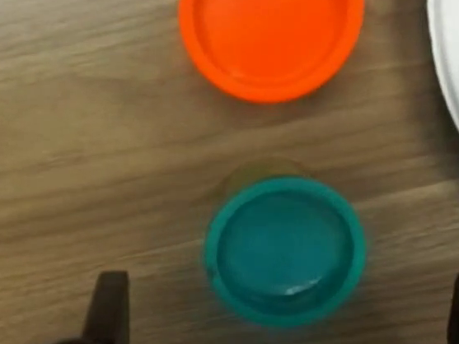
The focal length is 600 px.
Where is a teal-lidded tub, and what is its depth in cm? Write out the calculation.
Pixel: (285, 249)
Opposite edges: (205, 268), (363, 235)
Size in the image = sqrt((363 - 205)**2 + (268 - 235)**2) = 161 px
Actual size ~ 5.6 cm
Depth = focal length * actual size / size in the image = 600 * 5.6 / 161 = 20.9 cm
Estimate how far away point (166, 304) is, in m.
0.256
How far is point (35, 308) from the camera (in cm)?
25.9
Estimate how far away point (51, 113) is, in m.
0.232
